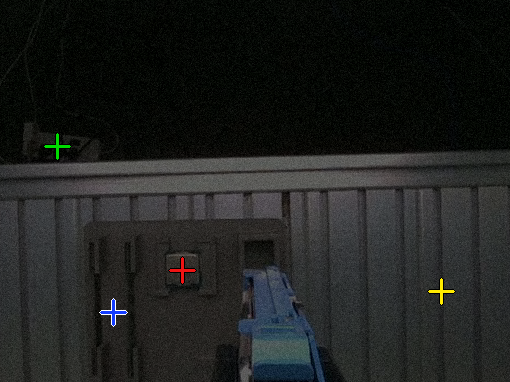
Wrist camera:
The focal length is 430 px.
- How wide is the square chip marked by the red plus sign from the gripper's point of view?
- 3.4 centimetres
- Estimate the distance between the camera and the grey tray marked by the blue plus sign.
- 44.3 centimetres
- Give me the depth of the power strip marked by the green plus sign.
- 127.5 centimetres
